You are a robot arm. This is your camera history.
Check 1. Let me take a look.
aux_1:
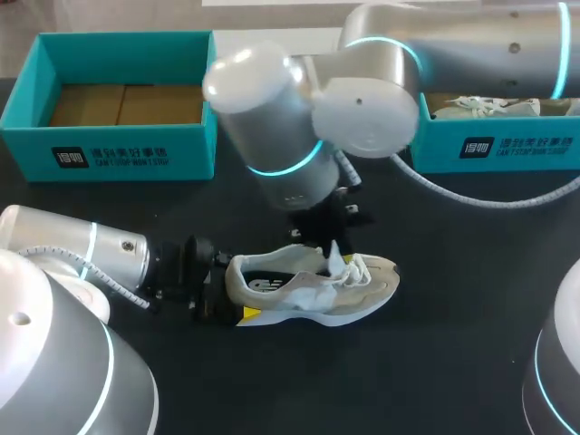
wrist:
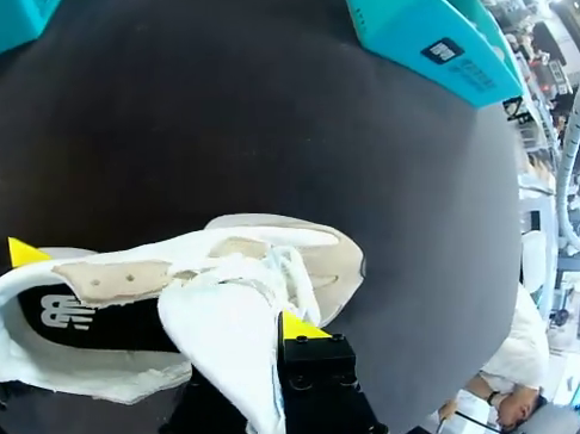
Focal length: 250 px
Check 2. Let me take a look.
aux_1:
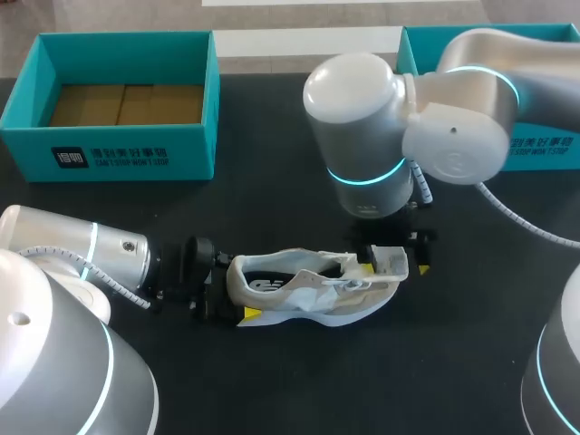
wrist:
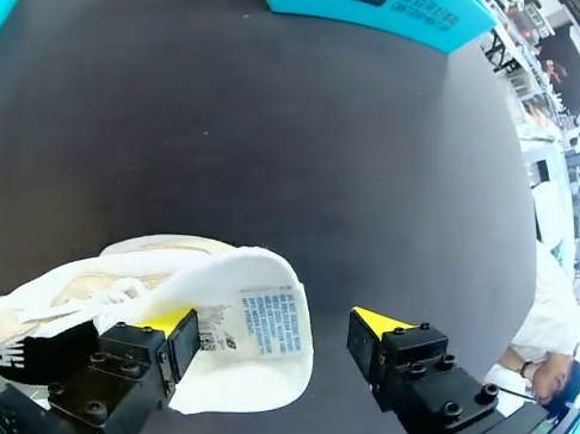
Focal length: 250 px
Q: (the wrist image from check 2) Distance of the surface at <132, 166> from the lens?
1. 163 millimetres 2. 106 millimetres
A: 1
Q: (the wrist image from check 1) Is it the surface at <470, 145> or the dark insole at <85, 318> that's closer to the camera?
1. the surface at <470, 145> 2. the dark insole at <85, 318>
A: 2
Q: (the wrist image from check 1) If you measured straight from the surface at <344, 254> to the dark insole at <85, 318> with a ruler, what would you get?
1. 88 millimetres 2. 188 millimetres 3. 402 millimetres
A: 2
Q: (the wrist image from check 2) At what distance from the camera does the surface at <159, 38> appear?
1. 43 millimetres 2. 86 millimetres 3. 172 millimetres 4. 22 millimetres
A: 3
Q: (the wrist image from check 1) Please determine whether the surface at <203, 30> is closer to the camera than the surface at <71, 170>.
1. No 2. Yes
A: 1
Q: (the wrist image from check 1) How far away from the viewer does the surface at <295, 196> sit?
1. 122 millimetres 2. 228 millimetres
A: 2
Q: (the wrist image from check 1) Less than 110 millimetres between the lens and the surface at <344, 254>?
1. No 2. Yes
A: 1
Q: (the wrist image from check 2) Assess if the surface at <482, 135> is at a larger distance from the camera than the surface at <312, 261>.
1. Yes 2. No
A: 1
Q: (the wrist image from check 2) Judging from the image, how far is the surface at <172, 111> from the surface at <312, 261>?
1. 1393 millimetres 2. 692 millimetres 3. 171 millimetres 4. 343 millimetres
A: 3
